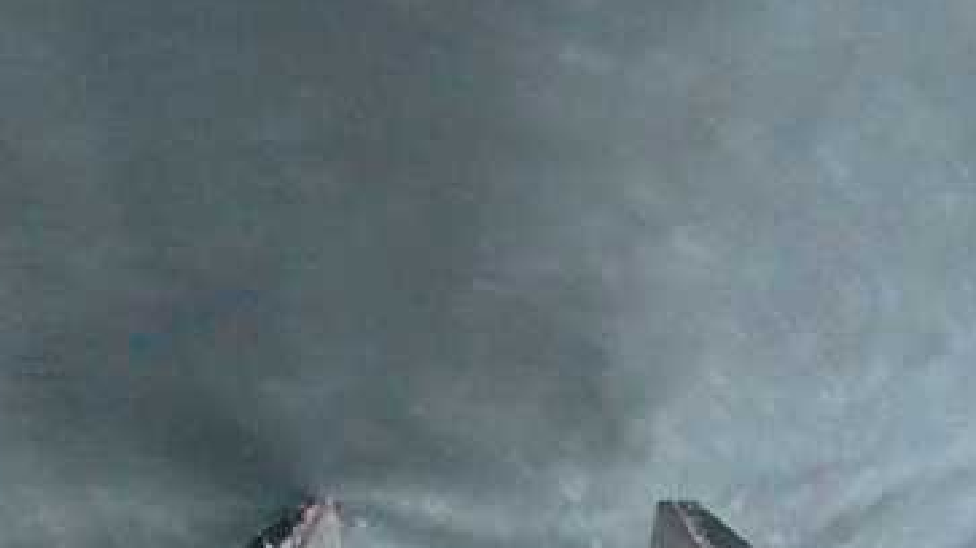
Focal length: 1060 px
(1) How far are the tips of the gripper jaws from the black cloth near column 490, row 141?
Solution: 5.6 centimetres
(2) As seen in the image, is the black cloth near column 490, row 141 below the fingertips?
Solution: no
